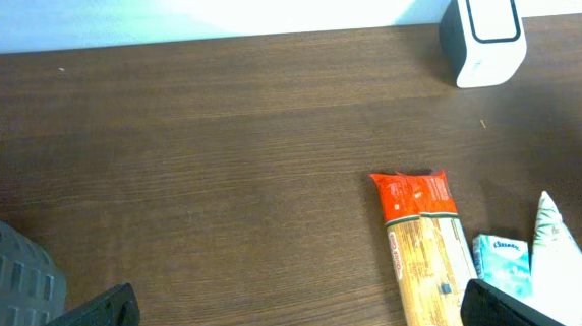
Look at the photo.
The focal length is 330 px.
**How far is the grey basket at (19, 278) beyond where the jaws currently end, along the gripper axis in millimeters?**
121

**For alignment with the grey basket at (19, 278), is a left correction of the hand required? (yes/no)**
yes

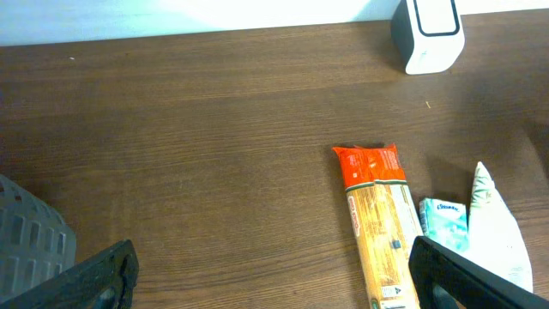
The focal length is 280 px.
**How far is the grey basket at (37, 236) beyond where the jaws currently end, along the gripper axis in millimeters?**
121

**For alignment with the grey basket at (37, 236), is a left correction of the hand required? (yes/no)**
yes

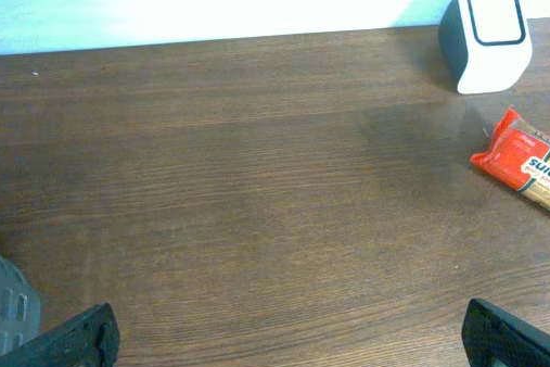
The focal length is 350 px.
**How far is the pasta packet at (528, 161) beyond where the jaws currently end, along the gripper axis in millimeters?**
316

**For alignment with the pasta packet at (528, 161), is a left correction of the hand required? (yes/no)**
no

